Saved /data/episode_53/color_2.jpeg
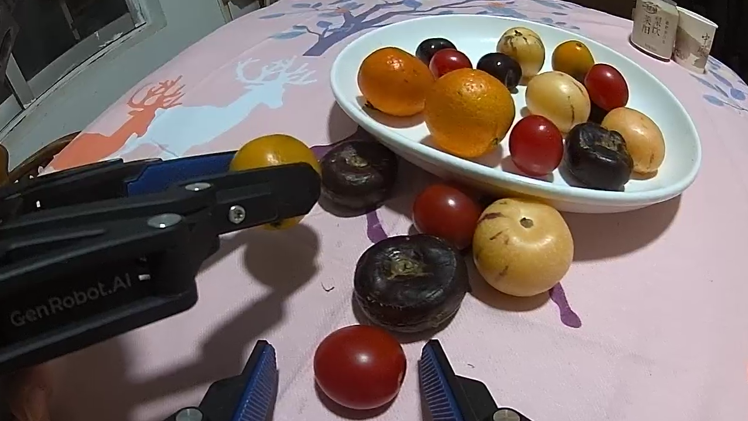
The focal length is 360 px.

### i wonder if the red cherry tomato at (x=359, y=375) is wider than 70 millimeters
No.

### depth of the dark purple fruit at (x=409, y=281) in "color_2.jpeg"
128 millimeters.

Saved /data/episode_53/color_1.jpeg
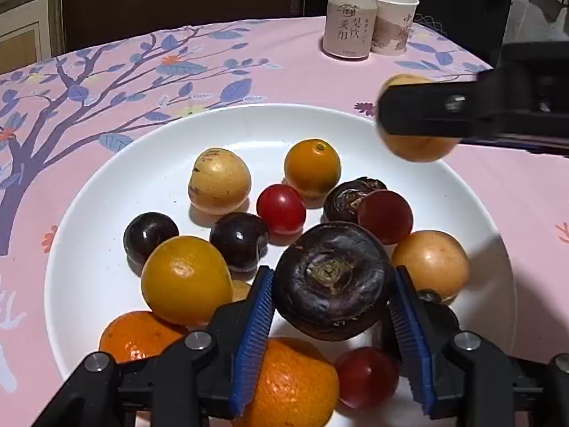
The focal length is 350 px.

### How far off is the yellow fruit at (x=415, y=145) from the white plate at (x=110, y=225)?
178 millimeters.

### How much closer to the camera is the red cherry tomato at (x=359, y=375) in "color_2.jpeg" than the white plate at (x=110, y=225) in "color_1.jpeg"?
74 millimeters.

